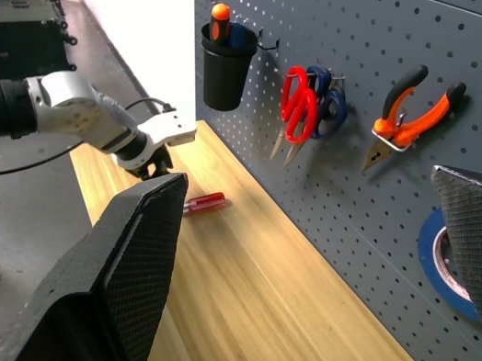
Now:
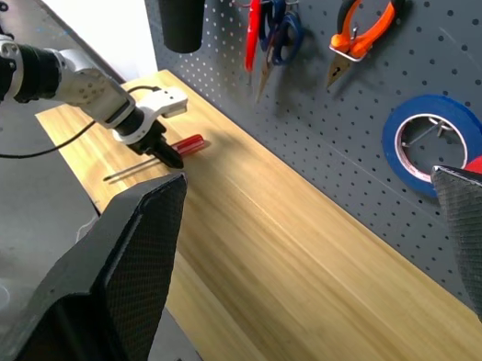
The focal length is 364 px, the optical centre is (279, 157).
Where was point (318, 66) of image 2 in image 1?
[357, 146]
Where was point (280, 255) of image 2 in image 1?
[284, 348]
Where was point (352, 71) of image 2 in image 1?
[393, 158]
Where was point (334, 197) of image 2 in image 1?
[355, 288]
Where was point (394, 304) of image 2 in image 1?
out of view
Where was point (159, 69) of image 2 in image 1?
[197, 119]
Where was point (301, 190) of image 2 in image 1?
[319, 273]
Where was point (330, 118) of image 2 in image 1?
[362, 202]
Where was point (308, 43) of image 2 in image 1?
[349, 121]
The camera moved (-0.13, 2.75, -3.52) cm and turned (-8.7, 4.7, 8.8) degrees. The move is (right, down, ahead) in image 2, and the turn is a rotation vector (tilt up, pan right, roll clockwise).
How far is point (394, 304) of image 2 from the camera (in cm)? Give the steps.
In image 1: out of view, so can't triangulate
Depth ≈ 47.0 cm
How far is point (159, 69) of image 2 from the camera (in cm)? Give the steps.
In image 1: (197, 119)
Lens distortion: small
Without the rotation = (197, 119) rotated by (8.7, -4.7, -8.8) degrees = (153, 77)
Shift in y = 77 − 69 = 8 px, too small to triangulate
Depth ≈ 90.6 cm
